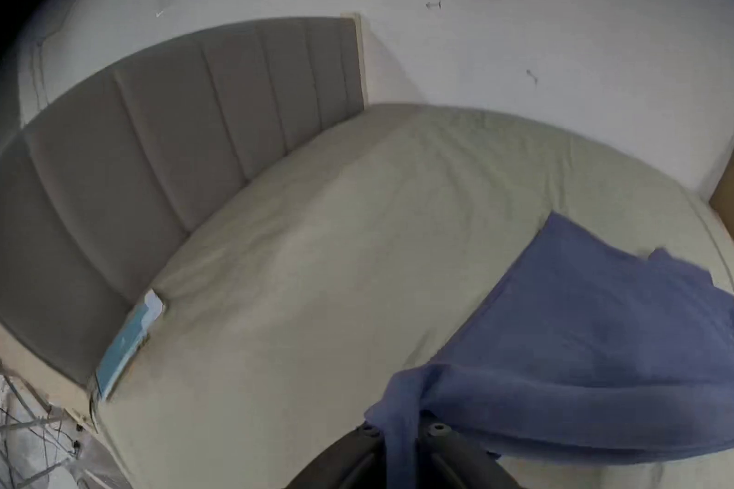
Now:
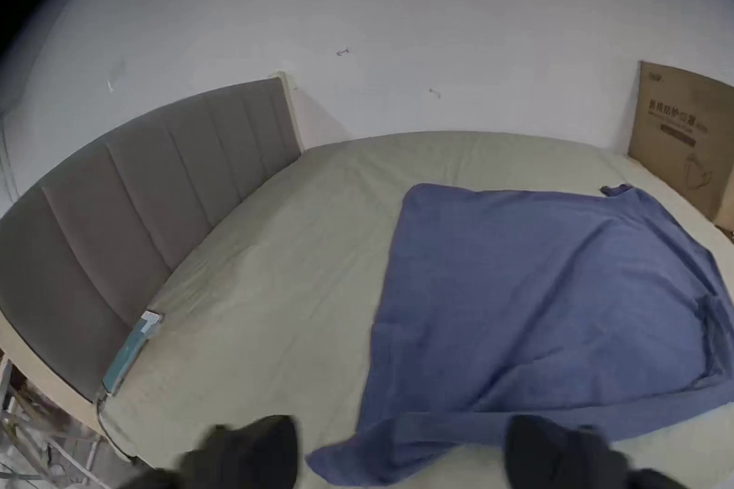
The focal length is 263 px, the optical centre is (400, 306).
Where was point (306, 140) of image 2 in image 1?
[372, 93]
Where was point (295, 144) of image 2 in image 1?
[359, 96]
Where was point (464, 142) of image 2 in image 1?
[558, 143]
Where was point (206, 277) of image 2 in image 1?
[230, 261]
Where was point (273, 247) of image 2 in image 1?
[325, 238]
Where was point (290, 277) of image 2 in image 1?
[348, 301]
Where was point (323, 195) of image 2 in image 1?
[396, 172]
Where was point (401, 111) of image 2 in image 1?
[489, 86]
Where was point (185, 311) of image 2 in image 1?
[197, 309]
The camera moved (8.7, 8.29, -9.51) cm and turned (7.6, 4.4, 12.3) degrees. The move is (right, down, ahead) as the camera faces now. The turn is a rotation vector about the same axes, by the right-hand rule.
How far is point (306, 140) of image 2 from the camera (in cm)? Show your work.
Match in image 1: (372, 93)
Lens distortion: too large to triangulate
Depth by eye ~ 96.0 cm
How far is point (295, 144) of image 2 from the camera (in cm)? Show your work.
Match in image 1: (359, 96)
Lens distortion: too large to triangulate
Depth by eye ~ 87.6 cm
